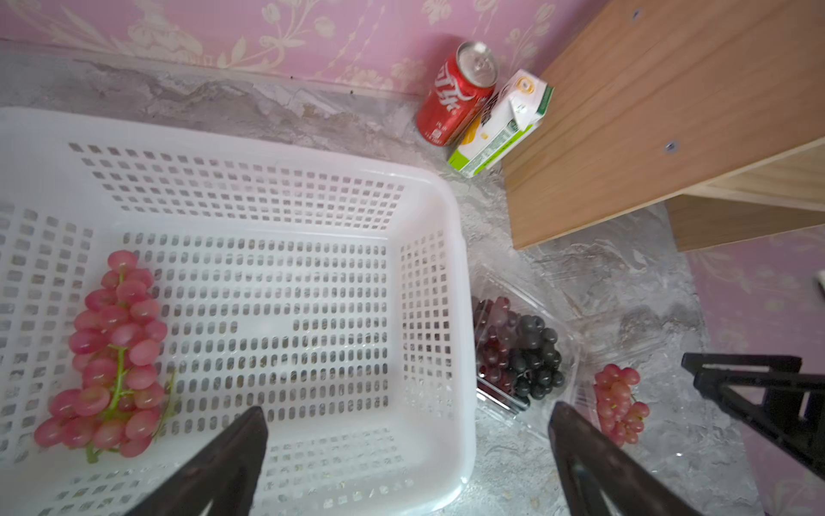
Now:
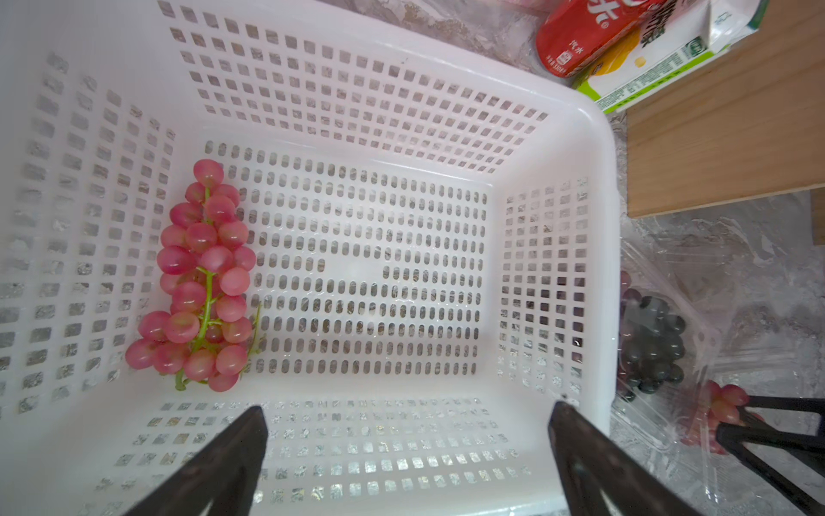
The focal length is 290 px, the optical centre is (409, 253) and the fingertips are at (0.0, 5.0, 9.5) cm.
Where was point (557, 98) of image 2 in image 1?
[406, 175]
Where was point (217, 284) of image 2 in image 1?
[127, 357]
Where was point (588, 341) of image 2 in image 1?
[453, 360]
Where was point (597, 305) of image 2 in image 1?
[456, 330]
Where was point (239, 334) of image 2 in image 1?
[150, 399]
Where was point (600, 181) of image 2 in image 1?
[450, 232]
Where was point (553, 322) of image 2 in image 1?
[434, 349]
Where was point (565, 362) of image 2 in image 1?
[443, 382]
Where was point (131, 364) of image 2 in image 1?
[40, 443]
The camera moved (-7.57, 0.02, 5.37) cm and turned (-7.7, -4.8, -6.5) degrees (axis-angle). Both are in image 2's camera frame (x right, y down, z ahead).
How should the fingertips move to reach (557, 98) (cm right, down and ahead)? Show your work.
Same point in image 1: (406, 175)
Lens distortion: small
Without the rotation = (406, 175) rotated by (7.7, 4.8, 6.5) degrees = (442, 133)
Shift in x = 442 - 557 = -115 px
Pixels from centre = 442 - 409 = 33 px
Depth = (focal length × move right - pixels from centre × move ahead) / shift = (290 × (-7.57) - 33 × 5.37) / (-115) = (-2195.3 - 177.21) / (-115) = -2372.51 / (-115) = 20.6 cm
Right of the camera ≈ 10.5 cm
Down from the camera ≈ -10.3 cm
Offset = (right, down, depth) - fingertips = (10.5, -10.3, 20.6) - (0.0, 5.0, 9.5) = (10.5, -15.3, 11.1) cm
Would closing now pinch that exact spot? no
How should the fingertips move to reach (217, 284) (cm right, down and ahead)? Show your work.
Same point in image 1: (127, 357)
Lens distortion: small
Without the rotation = (127, 357) rotated by (7.7, 4.8, 6.5) degrees = (171, 282)
Shift in x = 171 - 217 = -46 px
Pixels from centre = 171 - 409 = -238 px
Depth = (focal length × move right - pixels from centre × move ahead) / shift = (290 × (-7.57) - (-238) × 5.37) / (-46) = (-2195.3 - (-1278.06)) / (-46) = -917.24 / (-46) = 19.9 cm
Right of the camera = (x - centre x) × depth / focal length = (217 - 409) × 19.9 / 290 = -13.2 cm
Down from the camera = (y - centre y) × depth / focal length = (284 - 253) × 19.9 / 290 = 2.1 cm
Offset = (right, down, depth) - fingertips = (-13.2, 2.1, 19.9) - (0.0, 5.0, 9.5) = (-13.2, -2.9, 10.4) cm
Would closing now pinch that exact spot? no
